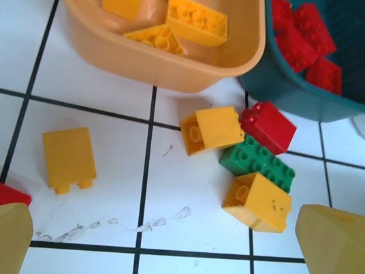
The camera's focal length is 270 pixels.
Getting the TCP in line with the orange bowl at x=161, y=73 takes 0.1 centimetres to the left and 1.1 centimetres up.
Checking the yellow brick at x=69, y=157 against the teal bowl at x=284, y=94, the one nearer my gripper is the yellow brick.
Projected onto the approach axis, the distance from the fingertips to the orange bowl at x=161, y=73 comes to 13.2 centimetres.
